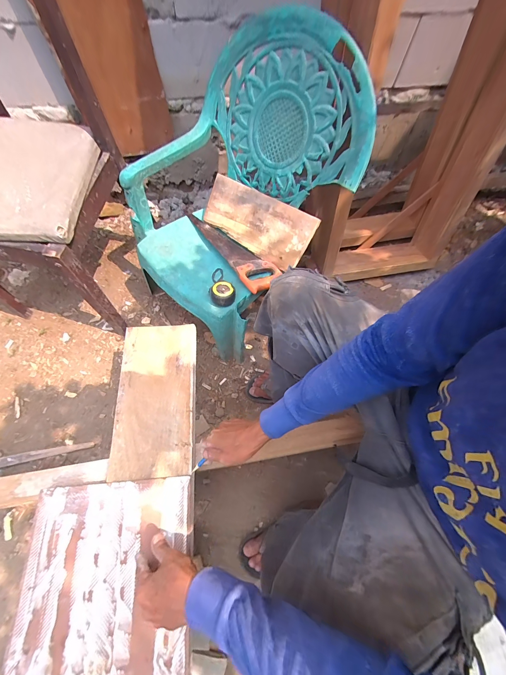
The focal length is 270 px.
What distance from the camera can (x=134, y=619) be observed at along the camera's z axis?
0.461m

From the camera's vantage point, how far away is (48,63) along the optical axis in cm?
77.5

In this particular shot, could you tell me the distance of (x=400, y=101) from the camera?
3.286 feet

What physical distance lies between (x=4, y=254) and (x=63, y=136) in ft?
1.162

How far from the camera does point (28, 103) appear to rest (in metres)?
0.857

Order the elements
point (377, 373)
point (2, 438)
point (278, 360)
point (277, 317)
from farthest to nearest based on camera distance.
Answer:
point (2, 438), point (278, 360), point (277, 317), point (377, 373)

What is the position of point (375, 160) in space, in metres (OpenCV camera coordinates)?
(0.561, -0.809, 1.249)

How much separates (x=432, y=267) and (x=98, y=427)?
52.80 inches

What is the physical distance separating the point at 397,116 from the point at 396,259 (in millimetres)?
516

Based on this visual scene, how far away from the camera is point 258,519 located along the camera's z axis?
0.773m

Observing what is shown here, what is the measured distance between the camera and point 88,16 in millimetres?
725

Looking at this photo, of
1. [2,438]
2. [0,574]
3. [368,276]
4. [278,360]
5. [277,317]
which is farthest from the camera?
[368,276]

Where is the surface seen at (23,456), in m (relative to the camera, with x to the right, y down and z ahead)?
(-0.676, 0.351, 0.805)

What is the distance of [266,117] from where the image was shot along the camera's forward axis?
2.381 feet

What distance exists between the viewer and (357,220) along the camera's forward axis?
3.771ft

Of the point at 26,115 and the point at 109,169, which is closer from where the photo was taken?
the point at 109,169

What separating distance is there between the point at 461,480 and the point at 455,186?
3.394ft

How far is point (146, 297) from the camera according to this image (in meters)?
1.041

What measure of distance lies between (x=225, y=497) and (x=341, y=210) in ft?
3.664

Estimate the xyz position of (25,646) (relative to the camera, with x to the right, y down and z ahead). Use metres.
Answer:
(-0.369, 0.499, 0.442)

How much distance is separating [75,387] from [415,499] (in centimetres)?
97.0

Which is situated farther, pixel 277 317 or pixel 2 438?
pixel 2 438

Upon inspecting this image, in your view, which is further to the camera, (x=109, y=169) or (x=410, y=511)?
(x=109, y=169)
